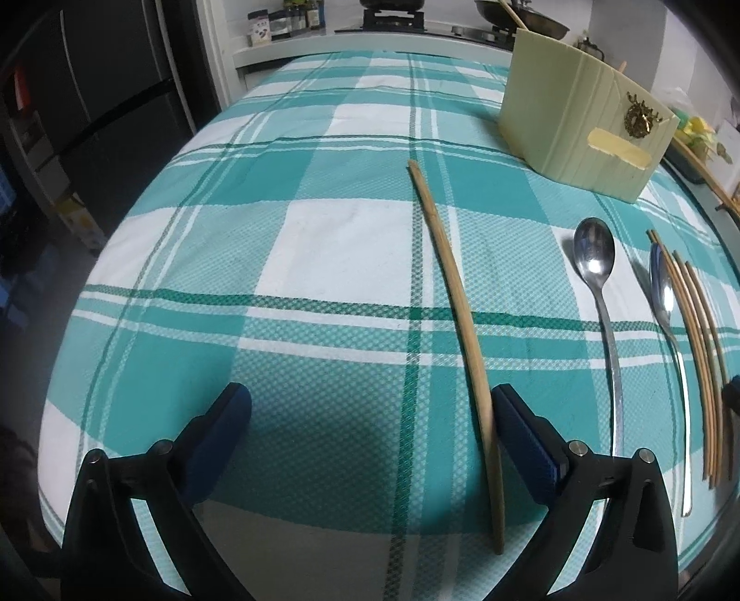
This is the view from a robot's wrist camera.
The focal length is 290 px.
So how far is the spot at (480,87) from the lone chopstick at (459,315)? [inches]

About 17.4 inches.

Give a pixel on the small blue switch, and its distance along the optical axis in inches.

No small blue switch in this image.

please estimate depth for the spot at (584,414)
[inches]

About 3.9 inches.

